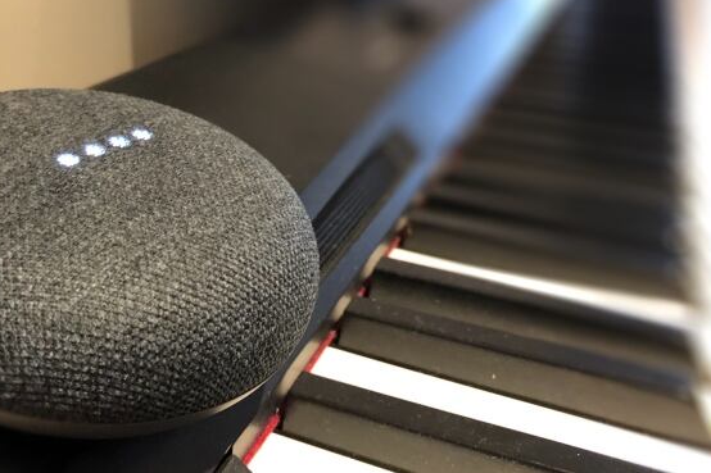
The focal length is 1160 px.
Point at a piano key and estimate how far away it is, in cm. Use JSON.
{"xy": [525, 369], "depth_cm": 27.5}
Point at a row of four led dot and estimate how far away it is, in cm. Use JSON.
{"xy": [105, 145], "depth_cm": 21.7}
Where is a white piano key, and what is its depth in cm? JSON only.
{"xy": [565, 292], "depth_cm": 33.7}
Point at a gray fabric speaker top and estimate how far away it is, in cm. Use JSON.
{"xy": [76, 259], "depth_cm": 19.3}
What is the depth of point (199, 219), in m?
0.207
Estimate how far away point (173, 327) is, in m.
0.193
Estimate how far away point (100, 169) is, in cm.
21.1
